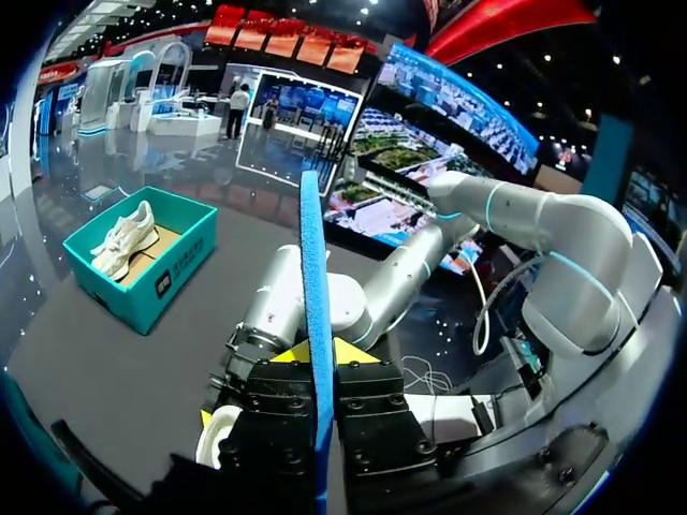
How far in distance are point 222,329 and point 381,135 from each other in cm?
204.9

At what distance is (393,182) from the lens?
2143 mm

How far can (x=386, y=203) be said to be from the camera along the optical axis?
7.438 feet

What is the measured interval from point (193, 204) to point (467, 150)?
2.296m

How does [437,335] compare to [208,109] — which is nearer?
[437,335]

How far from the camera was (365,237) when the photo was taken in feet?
7.919

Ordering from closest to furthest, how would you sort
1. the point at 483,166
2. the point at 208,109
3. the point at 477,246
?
the point at 483,166 → the point at 477,246 → the point at 208,109

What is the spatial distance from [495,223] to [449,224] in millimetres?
158

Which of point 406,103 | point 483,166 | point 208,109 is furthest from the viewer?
point 208,109

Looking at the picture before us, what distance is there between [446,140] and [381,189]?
0.845 m

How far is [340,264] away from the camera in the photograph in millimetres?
832

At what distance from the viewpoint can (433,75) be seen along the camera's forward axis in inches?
55.35

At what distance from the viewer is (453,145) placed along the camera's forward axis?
1797 mm

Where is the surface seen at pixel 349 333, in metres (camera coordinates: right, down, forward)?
(0.023, 0.127, 0.362)

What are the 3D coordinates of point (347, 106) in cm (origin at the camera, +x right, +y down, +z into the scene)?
(24.3, -316.6, 404.4)

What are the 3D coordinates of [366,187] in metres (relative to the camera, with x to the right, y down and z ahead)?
(0.311, -0.704, 2.213)

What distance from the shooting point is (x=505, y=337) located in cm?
85.5

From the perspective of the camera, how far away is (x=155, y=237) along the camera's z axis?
53.2 cm

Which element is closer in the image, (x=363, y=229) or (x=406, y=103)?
(x=406, y=103)

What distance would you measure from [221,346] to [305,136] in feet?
16.302

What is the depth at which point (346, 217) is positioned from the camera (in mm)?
2388

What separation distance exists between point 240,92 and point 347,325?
568.6 centimetres
